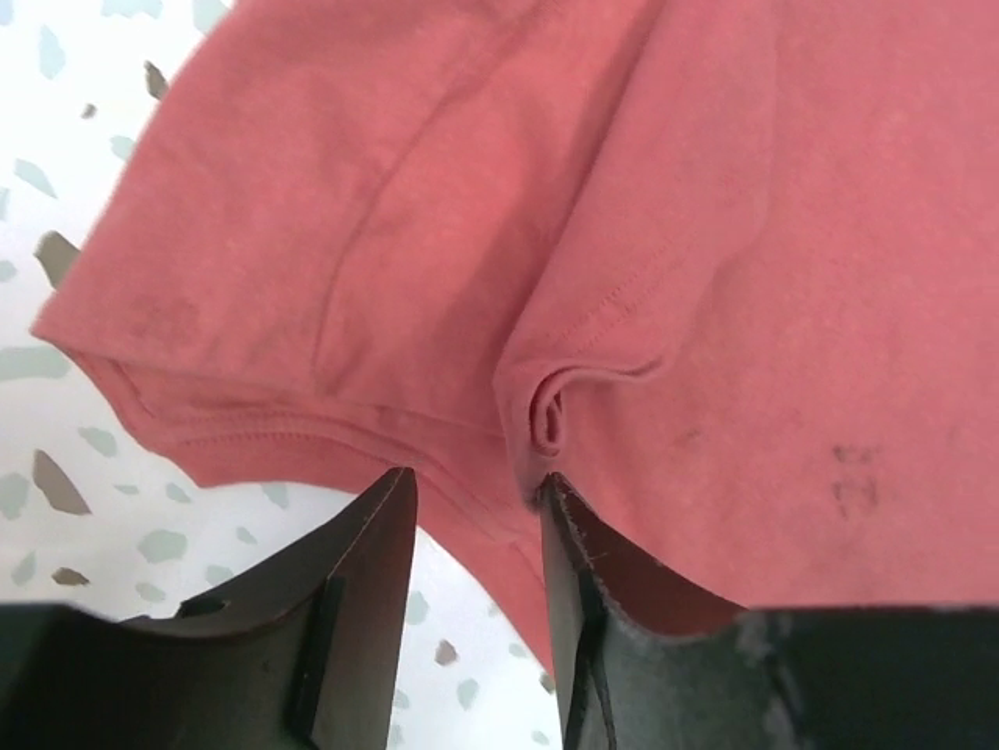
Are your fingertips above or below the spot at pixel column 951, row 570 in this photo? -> Above.
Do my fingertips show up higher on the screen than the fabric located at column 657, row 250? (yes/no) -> No.
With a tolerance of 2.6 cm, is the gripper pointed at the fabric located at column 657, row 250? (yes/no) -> No.
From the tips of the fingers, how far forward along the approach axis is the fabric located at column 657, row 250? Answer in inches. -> Approx. 2.4 in.
